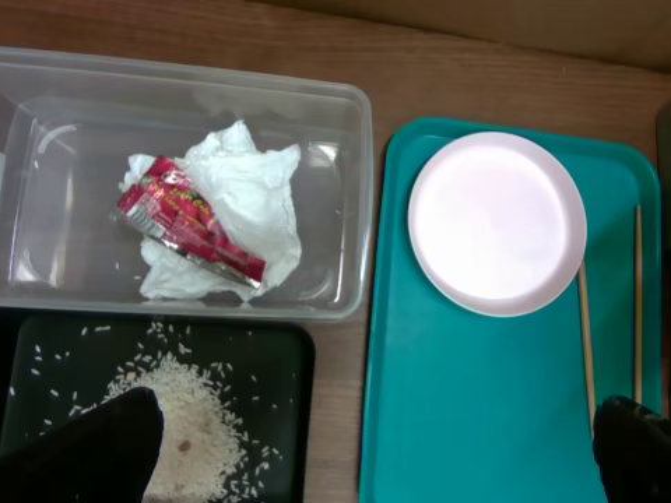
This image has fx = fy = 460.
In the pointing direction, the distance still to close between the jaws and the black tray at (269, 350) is two hundred sixty-nine millimetres.
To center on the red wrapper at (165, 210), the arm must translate left.
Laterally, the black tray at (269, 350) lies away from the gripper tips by one hundred three millimetres left.
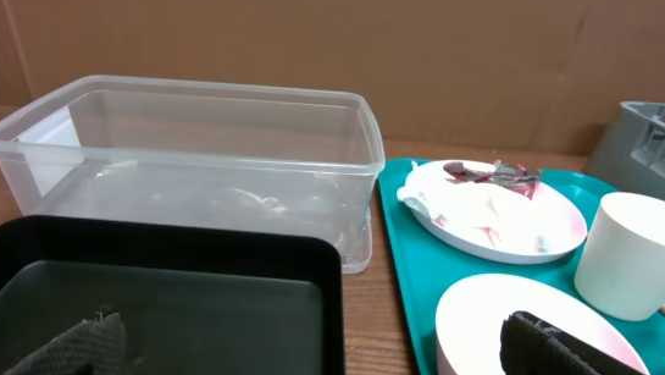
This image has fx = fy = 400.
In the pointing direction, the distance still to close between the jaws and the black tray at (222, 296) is one hundred seventy-three millimetres.
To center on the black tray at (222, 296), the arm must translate left.
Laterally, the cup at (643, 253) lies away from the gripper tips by two hundred thirty-six millimetres right.
